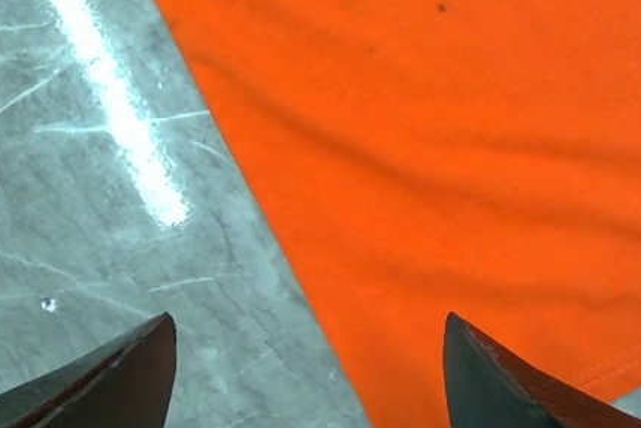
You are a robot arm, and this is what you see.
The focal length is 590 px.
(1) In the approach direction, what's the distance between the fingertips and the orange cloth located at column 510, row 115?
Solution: 13.1 cm
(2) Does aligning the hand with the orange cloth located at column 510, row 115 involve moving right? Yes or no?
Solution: yes
